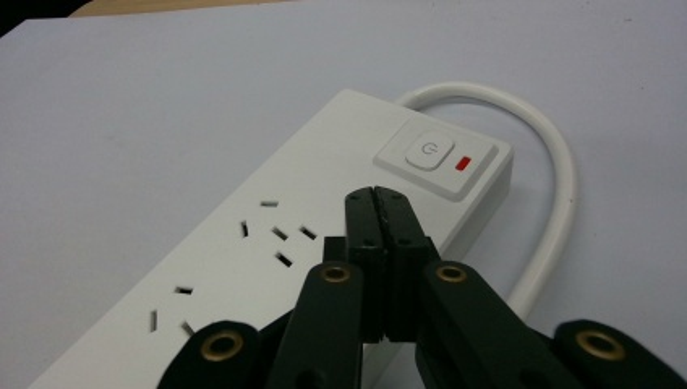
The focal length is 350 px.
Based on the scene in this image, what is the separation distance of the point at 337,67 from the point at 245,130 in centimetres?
7.1

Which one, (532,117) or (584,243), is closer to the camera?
(584,243)

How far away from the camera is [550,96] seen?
0.166 m

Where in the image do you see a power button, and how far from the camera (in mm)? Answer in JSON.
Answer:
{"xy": [430, 151], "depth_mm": 130}

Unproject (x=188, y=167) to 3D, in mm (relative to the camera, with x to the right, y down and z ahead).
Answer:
(-89, -16, 204)

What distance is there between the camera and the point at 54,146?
0.848ft

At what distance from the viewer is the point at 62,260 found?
0.186m

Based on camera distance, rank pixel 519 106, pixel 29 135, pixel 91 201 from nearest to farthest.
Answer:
1. pixel 519 106
2. pixel 91 201
3. pixel 29 135

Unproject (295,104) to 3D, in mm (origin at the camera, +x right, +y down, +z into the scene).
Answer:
(-28, -55, 213)

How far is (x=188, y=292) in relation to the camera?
0.127 meters

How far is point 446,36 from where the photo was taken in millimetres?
215

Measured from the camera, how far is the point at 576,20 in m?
0.193

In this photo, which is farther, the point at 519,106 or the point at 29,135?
the point at 29,135

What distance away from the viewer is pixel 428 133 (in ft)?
0.443

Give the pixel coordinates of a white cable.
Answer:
[559, 195]

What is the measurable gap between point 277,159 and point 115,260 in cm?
10.2

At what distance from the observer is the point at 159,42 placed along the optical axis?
1.051 feet

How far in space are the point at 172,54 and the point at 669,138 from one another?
13.07 inches

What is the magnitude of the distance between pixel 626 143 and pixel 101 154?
29.4 cm

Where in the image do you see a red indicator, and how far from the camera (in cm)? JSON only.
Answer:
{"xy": [464, 164], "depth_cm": 12.4}
